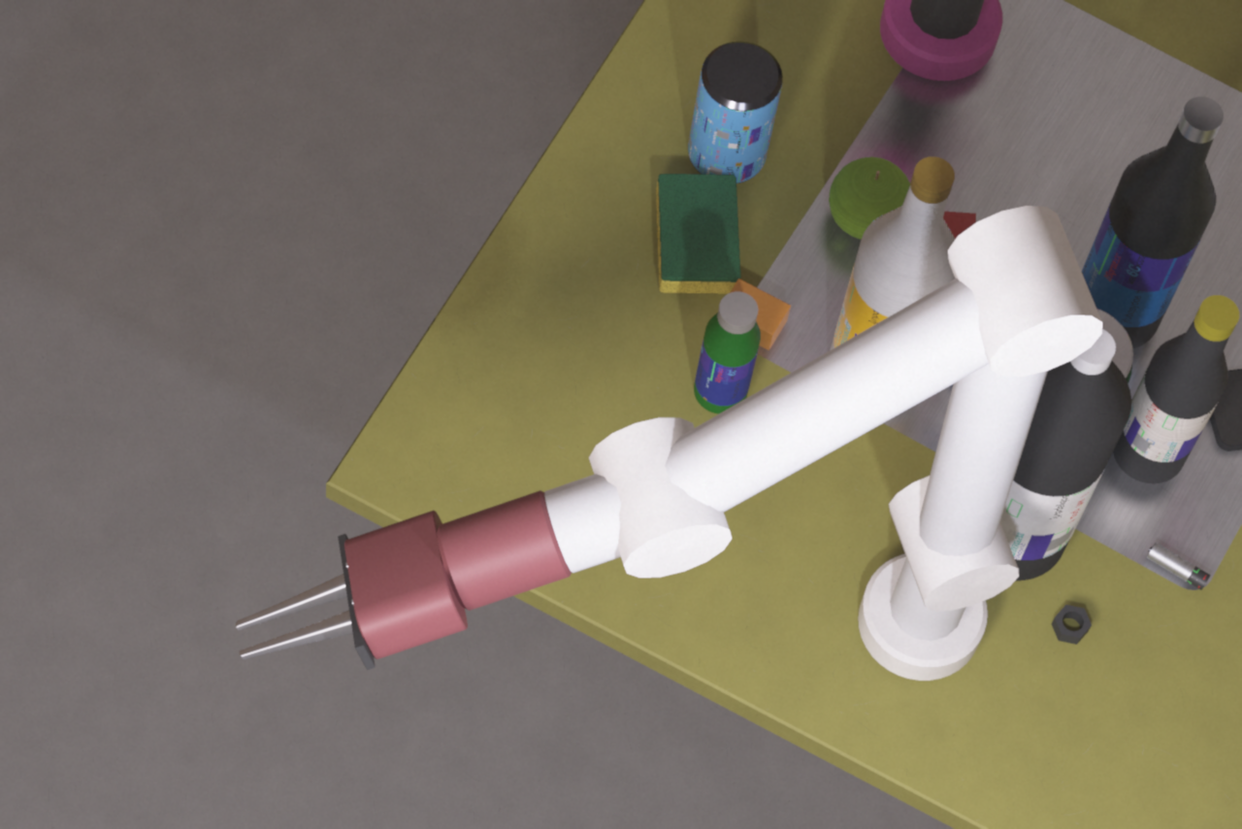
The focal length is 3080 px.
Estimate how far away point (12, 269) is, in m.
3.52
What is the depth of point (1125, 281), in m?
2.43
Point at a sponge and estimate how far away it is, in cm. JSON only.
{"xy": [698, 233], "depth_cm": 251.2}
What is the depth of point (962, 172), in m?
2.59
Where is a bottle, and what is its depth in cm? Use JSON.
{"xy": [728, 353], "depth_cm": 238.0}
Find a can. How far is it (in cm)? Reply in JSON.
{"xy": [735, 111], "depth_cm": 246.2}
